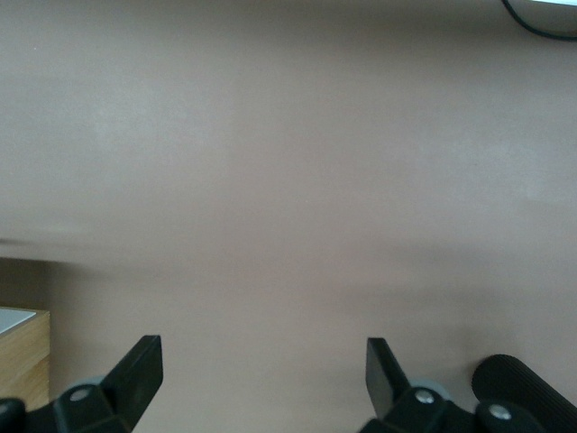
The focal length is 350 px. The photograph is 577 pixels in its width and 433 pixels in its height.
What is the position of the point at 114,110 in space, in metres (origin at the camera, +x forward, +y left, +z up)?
(0.519, 0.265, 0.161)

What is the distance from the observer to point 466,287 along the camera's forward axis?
560 mm

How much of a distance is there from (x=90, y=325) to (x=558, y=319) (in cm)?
76.7

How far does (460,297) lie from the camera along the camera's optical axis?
562mm

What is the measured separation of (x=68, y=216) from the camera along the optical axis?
0.541 m

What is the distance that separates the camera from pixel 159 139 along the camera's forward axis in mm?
526

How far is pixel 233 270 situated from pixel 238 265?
0.011 meters

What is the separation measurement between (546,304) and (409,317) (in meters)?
0.226

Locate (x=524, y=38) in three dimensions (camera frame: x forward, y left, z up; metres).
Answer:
(0.508, -0.343, 0.264)

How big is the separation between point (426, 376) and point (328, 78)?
506mm

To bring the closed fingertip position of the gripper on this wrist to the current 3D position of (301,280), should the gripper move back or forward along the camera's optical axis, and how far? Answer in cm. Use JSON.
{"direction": "forward", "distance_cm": 39.3}

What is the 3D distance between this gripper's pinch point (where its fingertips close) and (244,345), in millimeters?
439

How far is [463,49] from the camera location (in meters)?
0.510

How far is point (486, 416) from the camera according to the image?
0.094m

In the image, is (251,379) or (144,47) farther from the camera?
(251,379)

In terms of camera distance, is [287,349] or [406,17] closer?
[406,17]

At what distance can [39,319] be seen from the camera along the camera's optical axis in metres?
0.542

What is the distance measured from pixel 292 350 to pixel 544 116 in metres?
0.534

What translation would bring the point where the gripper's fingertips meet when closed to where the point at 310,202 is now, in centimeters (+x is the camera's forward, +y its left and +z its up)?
(37.6, -4.1, 8.3)

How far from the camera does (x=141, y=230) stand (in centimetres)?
54.5

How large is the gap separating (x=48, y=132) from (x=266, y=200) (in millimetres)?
346

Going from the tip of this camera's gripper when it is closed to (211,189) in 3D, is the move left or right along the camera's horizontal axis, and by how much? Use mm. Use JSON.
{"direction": "left", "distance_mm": 111}

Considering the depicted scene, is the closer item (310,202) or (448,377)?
(310,202)

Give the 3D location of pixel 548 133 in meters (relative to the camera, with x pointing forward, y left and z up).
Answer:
(0.527, -0.393, 0.129)

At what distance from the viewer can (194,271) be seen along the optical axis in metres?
0.554
